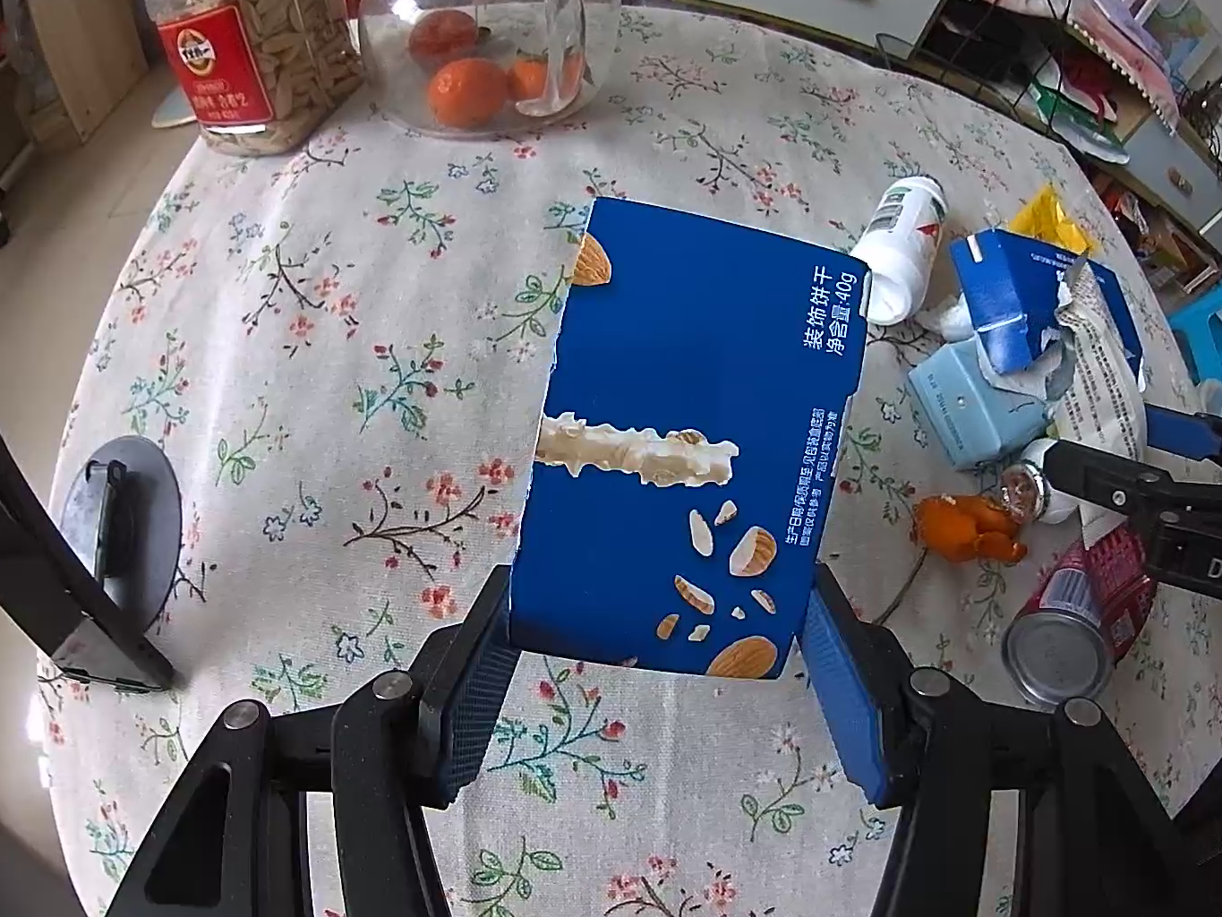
Where should a robot be, left or right of the bottle @ [897, 245], to push it away from the side edge of the picture it's nearest? Answer: right
Which half of a non-mirrored copy of this photo contains the bottle @ [897, 245], left or right? Answer: right
